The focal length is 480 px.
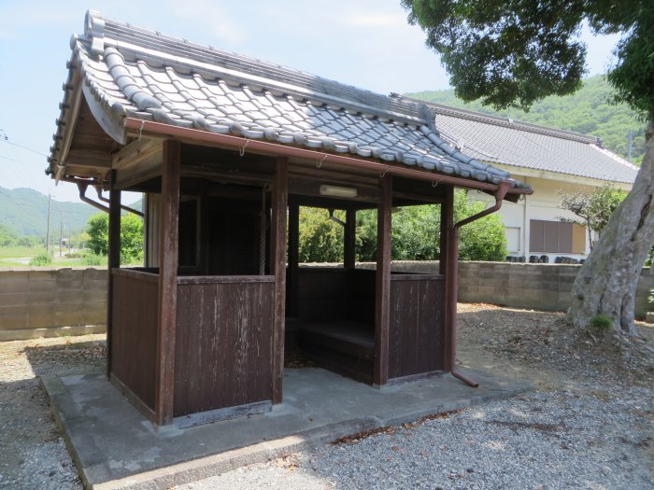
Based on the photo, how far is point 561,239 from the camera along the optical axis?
60.7 ft

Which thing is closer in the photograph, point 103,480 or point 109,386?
point 103,480

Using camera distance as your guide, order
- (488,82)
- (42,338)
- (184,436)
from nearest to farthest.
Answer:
1. (184,436)
2. (42,338)
3. (488,82)

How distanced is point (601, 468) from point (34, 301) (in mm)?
7941

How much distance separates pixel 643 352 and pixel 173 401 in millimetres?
6479

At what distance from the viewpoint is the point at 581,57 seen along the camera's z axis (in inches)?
360

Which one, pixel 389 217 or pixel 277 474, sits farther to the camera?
pixel 389 217

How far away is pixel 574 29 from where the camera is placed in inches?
349

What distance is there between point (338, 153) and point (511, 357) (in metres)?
4.82

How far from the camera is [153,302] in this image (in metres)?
4.08

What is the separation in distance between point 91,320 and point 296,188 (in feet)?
17.7

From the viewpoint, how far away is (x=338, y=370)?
18.8ft

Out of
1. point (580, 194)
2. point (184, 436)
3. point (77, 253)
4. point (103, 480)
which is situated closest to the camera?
point (103, 480)

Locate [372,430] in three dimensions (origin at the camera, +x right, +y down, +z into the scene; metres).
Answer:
(0.39, 1.60, 4.15)

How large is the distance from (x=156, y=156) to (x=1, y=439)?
271 cm

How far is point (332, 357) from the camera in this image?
5.90 meters

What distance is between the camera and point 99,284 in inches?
322

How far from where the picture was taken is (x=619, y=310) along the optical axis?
7438mm

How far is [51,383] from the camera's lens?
16.9 ft

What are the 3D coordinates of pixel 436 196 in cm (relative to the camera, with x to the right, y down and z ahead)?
(126, -56, 555)

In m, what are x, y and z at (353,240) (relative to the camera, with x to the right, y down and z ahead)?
(0.41, -0.07, 7.44)

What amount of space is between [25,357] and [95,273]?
1845mm

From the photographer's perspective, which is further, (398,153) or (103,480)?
(398,153)
